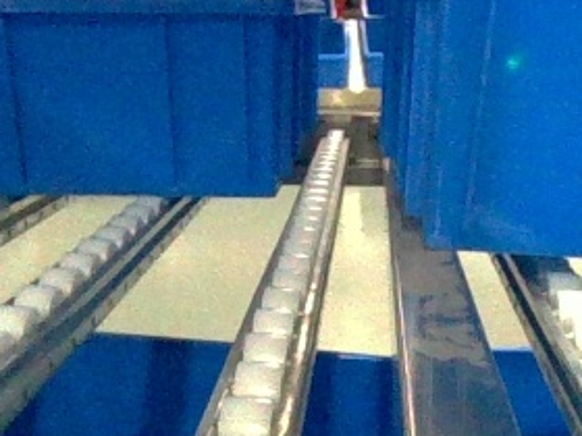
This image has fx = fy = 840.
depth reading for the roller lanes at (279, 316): 46 cm
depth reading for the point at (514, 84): 45 cm
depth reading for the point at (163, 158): 75 cm
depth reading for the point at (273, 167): 75 cm
